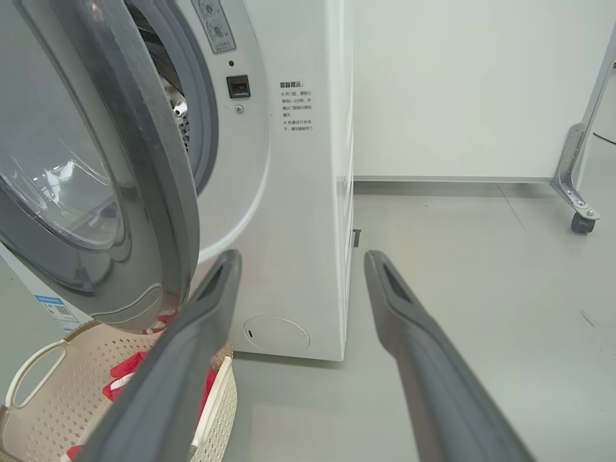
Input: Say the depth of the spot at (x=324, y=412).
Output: 48.6 centimetres
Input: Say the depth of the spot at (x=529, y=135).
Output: 83.4 centimetres
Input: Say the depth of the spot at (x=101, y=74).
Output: 13.8 centimetres
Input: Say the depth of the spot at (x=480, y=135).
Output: 85.5 centimetres
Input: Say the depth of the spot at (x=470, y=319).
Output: 61.8 centimetres
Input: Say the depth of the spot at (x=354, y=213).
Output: 94.6 centimetres
